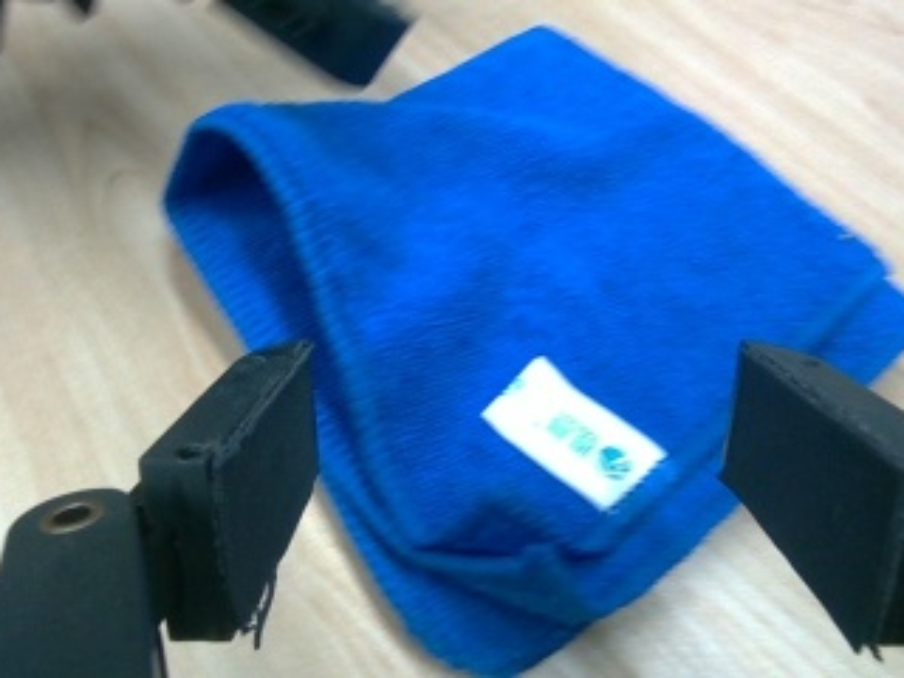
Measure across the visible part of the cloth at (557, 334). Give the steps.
Actual span ≈ 14.1 cm
Opposite edges: (370, 101), (711, 527)
Span in pixels = √((711 − 370)² + (527 − 101)²) = 546 px
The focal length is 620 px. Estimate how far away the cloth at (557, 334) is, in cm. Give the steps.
Depth = focal length × actual span ÷ span in pixels = 620 × 14.1 ÷ 546 = 16.0 cm
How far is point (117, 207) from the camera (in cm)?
18.9
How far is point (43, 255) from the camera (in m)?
0.179
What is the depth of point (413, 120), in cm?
17.7
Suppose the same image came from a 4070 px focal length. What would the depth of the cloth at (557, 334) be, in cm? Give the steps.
Depth = focal length × actual span ÷ span in pixels = 4070 × 14.1 ÷ 546 = 105.1 cm
